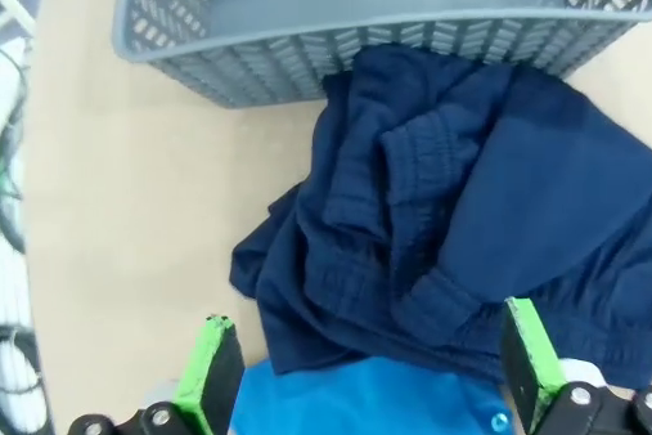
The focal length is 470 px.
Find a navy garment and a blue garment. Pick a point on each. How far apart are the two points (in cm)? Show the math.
Navy garment: at (471, 184), depth ≈ 22.5 cm
Blue garment: at (376, 422), depth ≈ 28.0 cm
Difference across the image ≈ 15.4 cm
Depth difference = 28.0 - 22.5 = 5.5 cm
Total distance = √(difference across the image² + depth difference²) = √(15.4² + 5.5²) = 16.4 cm
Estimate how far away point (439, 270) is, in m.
0.217
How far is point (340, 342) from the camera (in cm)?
27.1
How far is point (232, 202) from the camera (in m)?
0.329
